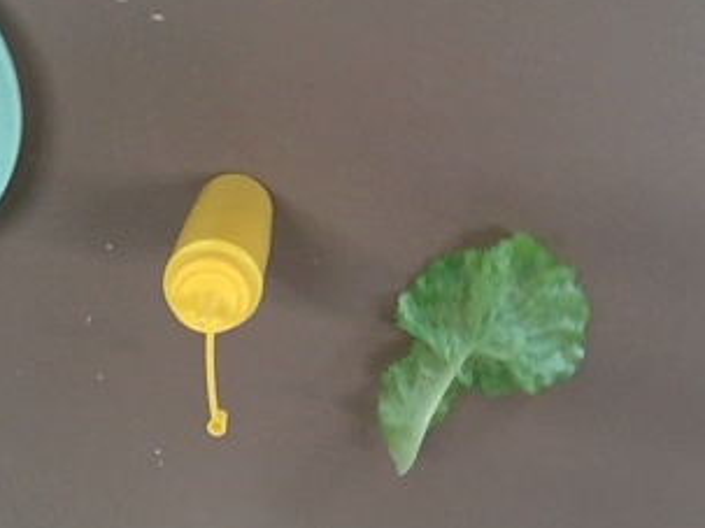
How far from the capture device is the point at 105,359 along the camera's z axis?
60.2cm

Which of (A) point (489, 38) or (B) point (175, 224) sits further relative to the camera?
(B) point (175, 224)

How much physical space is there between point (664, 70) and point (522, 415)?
24.2 cm

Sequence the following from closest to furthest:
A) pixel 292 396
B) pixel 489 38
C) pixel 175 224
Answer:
pixel 489 38, pixel 175 224, pixel 292 396

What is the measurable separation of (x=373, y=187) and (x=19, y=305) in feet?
0.81

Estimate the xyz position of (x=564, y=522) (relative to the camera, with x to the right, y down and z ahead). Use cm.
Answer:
(15.1, 18.5, 64.5)

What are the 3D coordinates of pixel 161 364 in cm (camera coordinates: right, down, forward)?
(-12.8, 6.7, 60.2)

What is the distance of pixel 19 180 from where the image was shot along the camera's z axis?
559mm

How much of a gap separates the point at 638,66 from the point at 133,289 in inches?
13.49

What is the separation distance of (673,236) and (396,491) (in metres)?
0.26

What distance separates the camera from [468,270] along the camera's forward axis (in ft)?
1.88

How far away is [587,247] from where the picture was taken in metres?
0.57

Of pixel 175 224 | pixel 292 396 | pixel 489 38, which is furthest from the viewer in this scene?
pixel 292 396

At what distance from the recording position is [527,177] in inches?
21.97

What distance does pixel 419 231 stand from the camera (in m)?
0.57

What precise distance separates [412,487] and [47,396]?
0.26 metres

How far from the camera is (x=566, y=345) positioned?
58.7 cm

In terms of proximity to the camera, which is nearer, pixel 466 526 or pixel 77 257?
pixel 77 257

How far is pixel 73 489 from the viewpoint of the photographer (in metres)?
0.64

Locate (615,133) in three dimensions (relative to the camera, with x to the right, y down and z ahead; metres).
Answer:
(0.159, -0.079, 0.548)

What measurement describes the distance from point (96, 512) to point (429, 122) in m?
0.36

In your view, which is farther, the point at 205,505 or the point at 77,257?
the point at 205,505

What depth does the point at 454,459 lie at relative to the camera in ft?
2.06
